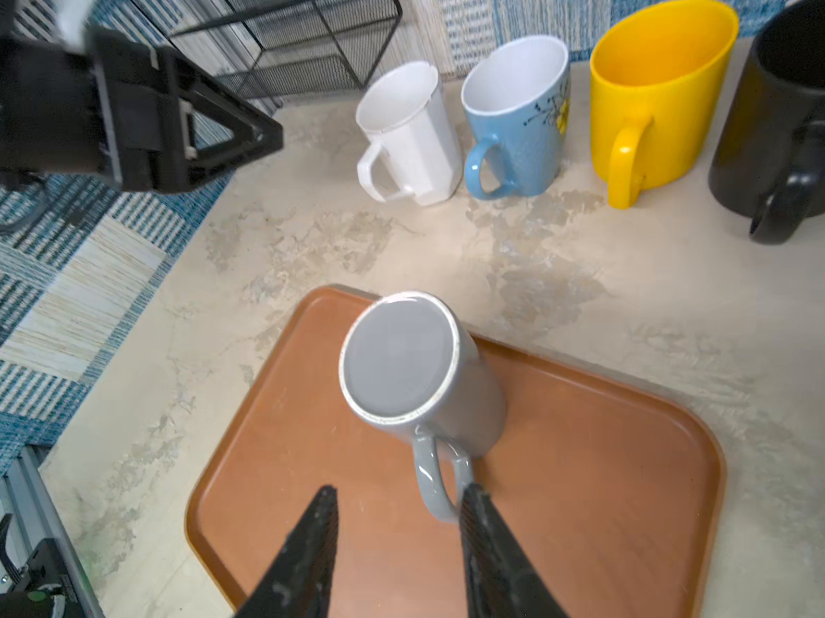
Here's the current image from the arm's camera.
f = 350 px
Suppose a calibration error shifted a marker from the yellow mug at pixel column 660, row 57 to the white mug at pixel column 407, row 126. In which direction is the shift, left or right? left
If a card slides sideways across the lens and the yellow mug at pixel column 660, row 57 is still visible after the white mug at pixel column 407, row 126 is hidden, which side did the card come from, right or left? left
